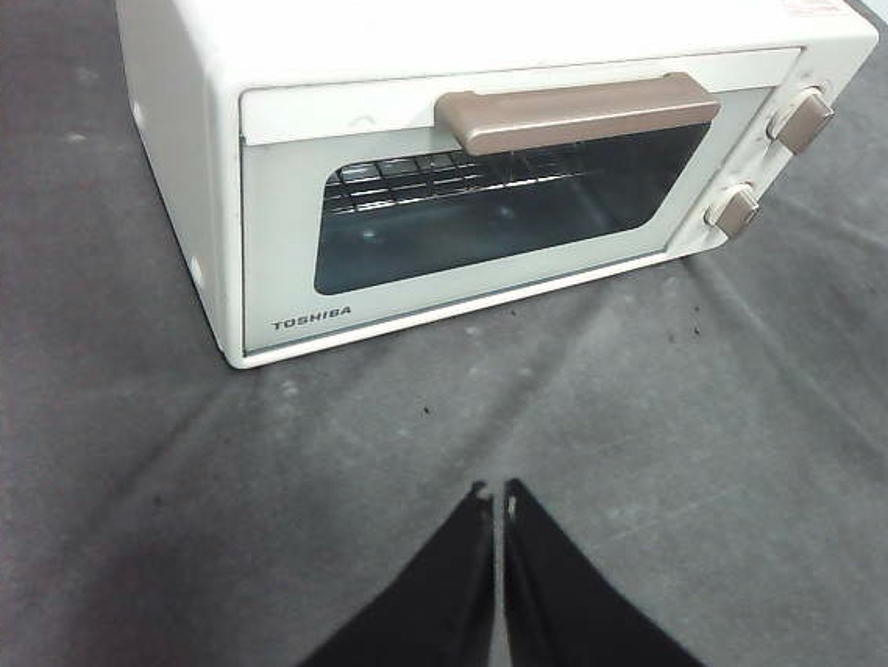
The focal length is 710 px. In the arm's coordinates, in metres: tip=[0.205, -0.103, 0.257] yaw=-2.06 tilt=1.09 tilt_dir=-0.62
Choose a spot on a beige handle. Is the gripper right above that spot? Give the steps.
Beige handle: pixel (490, 124)
Going straight down, the gripper lands: below the image
Error right in the image ≈ 0.005 m
Error up in the image ≈ 0.171 m
Image right, in the arm's axes = (cos(yaw), sin(yaw)) = (cos(-2.06), sin(-2.06)) = (-0.470, -0.883)
Image up, in the arm's axes = (-sin(yaw), cos(yaw)) = (0.883, -0.470)
Move = error right × image right + error up × image up = 0.005 × (-0.470, -0.883) + 0.171 × (0.883, -0.470) = (0.149, -0.085) m
New position = tip + move = (0.205, -0.103) + (0.149, -0.085) = (0.354, -0.188) m
Length of the move = √(0.149² + (-0.085)²) = 0.172 m
Lined up (within 0.02 m)? 0.172 ≥ 0.02, so no
